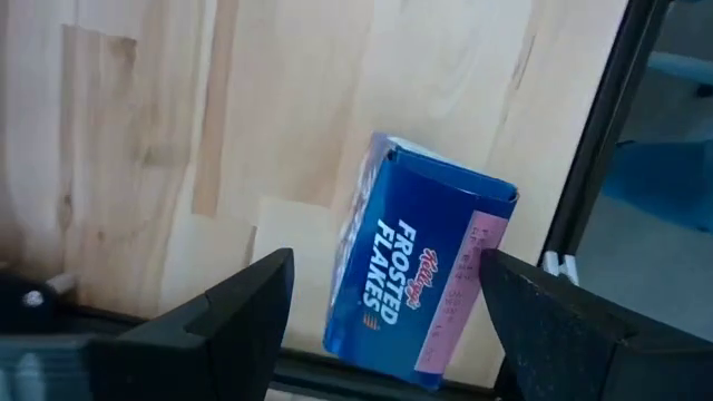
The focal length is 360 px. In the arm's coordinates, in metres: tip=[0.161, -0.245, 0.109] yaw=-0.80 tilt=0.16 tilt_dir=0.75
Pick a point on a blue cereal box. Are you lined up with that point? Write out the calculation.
Blue cereal box: pixel (418, 277)
Where the gripper would land: (391, 263)
Error right in the picture: about 0.009 m
Error up in the picture: about -0.004 m
Picture right, in the arm's axes = (cos(yaw), sin(yaw)) = (cos(-0.80), sin(-0.80)) = (0.697, -0.717)
Picture up, in the arm's axes = (-sin(yaw), cos(yaw)) = (0.717, 0.697)
Move = error right * picture right + error up * picture up = 0.009 * (0.697, -0.717) + (-0.004) * (0.717, 0.697) = (0.003, -0.009) m
Target = tip + move = (0.161, -0.245) + (0.003, -0.009) = (0.164, -0.254) m
Distance to move = sqrt(0.003^2 + (-0.009)^2) = 0.009 m
Lined up (within 0.02 m)? 0.009 < 0.02, so yes
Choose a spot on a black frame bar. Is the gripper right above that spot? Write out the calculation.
Black frame bar: pixel (595, 145)
Where the gripper would land: (391, 263)
Error right in the picture: about 0.135 m
Error up in the picture: about 0.033 m
Picture right, in the arm's axes = (cos(yaw), sin(yaw)) = (cos(-0.80), sin(-0.80)) = (0.697, -0.717)
Picture up, in the arm's axes = (-sin(yaw), cos(yaw)) = (0.717, 0.697)
Move = error right * picture right + error up * picture up = 0.135 * (0.697, -0.717) + 0.033 * (0.717, 0.697) = (0.118, -0.074) m
Target = tip + move = (0.161, -0.245) + (0.118, -0.074) = (0.279, -0.319) m
Distance to move = sqrt(0.118^2 + (-0.074)^2) = 0.139 m
Lined up (within 0.02 m)? 0.139 >= 0.02, so no
